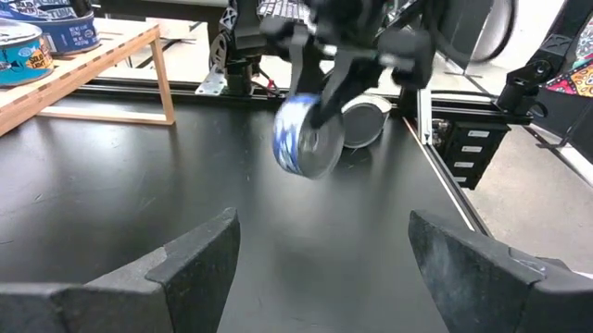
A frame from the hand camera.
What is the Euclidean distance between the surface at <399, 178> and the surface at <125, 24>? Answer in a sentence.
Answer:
The distance is about 46.6 centimeters.
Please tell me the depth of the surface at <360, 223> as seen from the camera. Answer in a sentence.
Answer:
Its depth is about 37.9 centimeters.
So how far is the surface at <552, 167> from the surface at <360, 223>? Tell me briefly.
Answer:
Around 226.0 centimeters.
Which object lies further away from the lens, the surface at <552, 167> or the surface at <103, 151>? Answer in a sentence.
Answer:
The farther one is the surface at <552, 167>.
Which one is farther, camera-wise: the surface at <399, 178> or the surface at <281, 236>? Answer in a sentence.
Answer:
The surface at <399, 178> is the more distant one.
